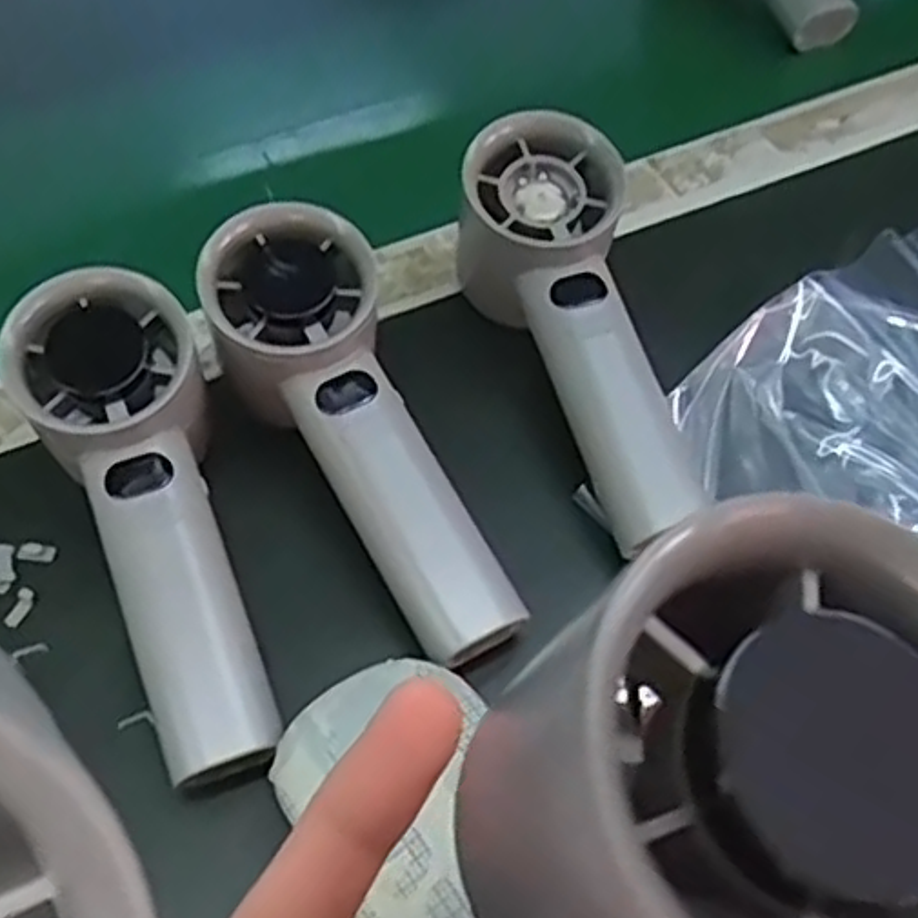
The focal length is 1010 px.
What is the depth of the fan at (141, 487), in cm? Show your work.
Endpoints: (62, 273), (265, 756)
Actual span ≈ 16.0 cm
Span in the image = √((265 - 62)² + (756 - 273)²) = 524 px
Depth = focal length × actual span / span in the image = 1010 × 16.0 / 524 = 30.8 cm
